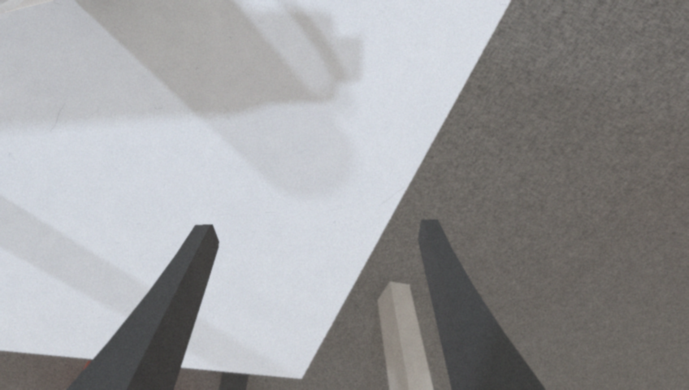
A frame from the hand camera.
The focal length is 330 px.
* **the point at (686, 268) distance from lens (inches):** 69
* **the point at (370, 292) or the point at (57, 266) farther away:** point at (370, 292)
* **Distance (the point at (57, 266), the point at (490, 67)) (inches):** 45
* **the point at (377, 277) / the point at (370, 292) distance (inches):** 5
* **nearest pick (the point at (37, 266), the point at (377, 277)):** point at (37, 266)
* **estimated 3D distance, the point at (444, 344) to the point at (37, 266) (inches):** 20
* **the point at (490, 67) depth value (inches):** 41
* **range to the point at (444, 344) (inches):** 4
